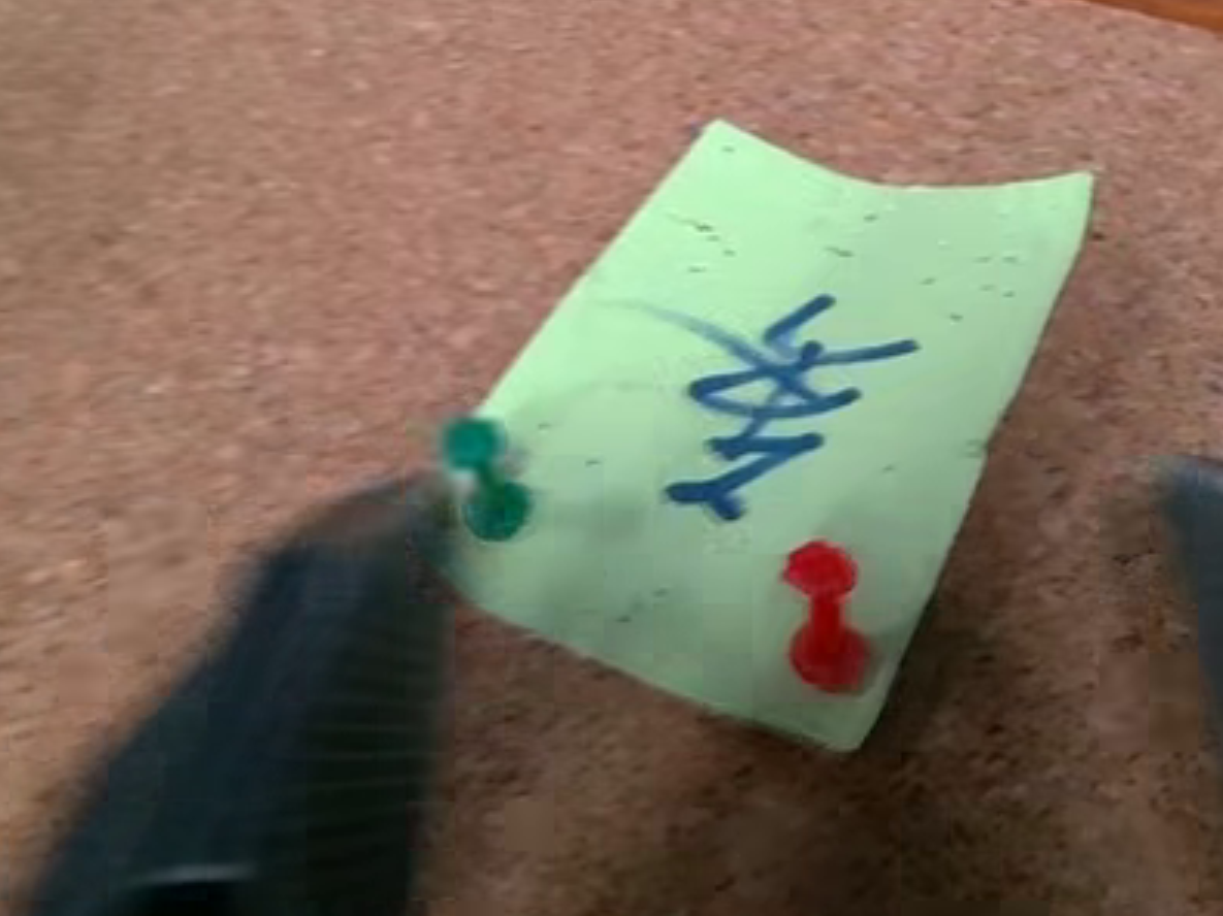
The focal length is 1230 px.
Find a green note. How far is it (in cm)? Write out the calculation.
Location: (865, 317)
Opposite edges: (564, 299), (976, 475)
Apparent size = sqrt((976 - 564)^2 + (475 - 299)^2) = 448 px
True size: about 4.8 cm
Depth = focal length * true size / apparent size = 1230 * 4.8 / 448 = 13.2 cm
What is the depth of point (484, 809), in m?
0.10
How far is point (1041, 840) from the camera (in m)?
0.09
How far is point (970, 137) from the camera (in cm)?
15.1
